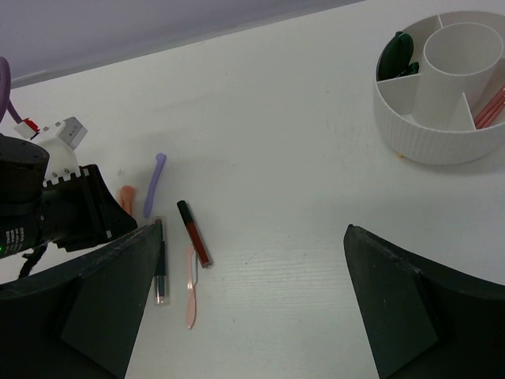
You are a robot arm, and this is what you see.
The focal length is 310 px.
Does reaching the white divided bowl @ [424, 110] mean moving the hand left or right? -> right
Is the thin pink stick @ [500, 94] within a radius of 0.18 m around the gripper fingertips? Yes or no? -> no
